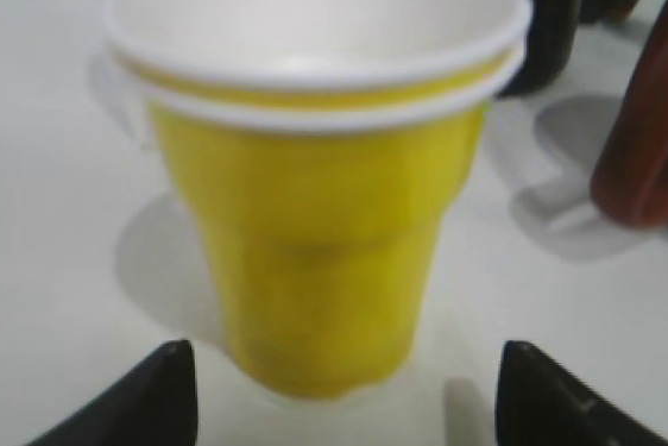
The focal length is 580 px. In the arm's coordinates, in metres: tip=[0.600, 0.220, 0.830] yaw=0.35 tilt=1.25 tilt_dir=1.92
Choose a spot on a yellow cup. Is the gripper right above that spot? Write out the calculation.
Yellow cup: at (319, 170)
Where the gripper would land: (343, 398)
Gap right in the image ≈ -0.003 m
Gap up in the image ≈ 0.000 m
Image right, in the arm's axes = (cos(yaw), sin(yaw)) = (cos(0.35), sin(0.35)) = (0.939, 0.343)
Image up, in the arm's axes = (-sin(yaw), cos(yaw)) = (-0.343, 0.939)
Move = gap right * image right + gap up * image up = -0.003 * (0.939, 0.343) + 0.000 * (-0.343, 0.939) = (-0.003, -0.001) m
Target = tip + move = (0.600, 0.220) + (-0.003, -0.001) = (0.597, 0.219) m
Length of the move = sqrt((-0.003)^2 + (-0.001)^2) = 0.003 m
Lined up (within 0.02 m)? 0.003 < 0.02, so yes
